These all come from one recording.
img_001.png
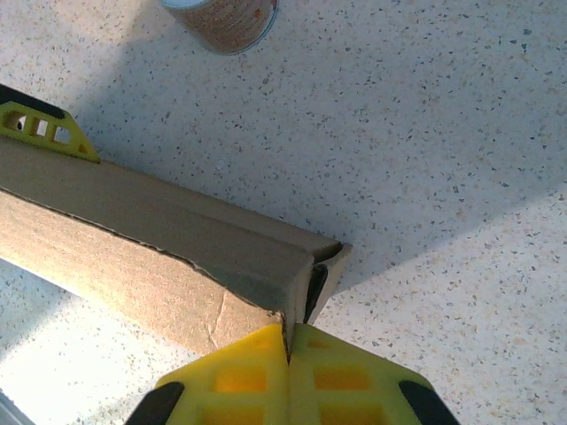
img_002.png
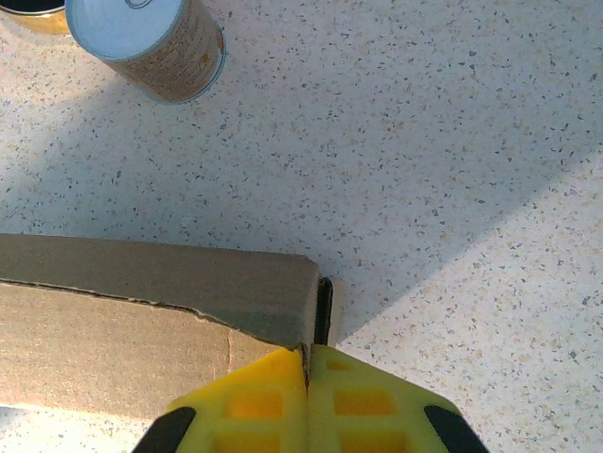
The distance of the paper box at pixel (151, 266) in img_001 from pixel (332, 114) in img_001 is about 182 mm.
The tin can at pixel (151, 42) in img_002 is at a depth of 205 mm.
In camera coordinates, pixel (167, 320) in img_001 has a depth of 105 mm.
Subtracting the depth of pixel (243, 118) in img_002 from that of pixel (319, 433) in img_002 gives -200 mm.
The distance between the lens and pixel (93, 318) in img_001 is 292 mm.
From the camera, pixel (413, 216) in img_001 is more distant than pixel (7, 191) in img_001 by 110 mm.
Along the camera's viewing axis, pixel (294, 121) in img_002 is 250 mm out.
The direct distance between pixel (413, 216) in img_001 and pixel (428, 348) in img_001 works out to 85 mm.
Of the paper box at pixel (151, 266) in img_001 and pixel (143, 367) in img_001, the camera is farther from pixel (143, 367) in img_001.
